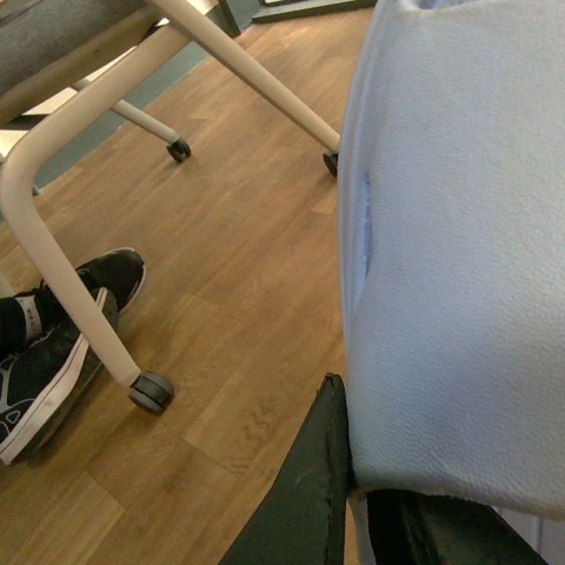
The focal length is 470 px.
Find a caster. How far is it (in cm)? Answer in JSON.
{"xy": [151, 393], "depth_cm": 66.1}
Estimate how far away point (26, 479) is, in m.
0.71
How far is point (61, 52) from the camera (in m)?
0.50
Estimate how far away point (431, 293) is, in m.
0.07
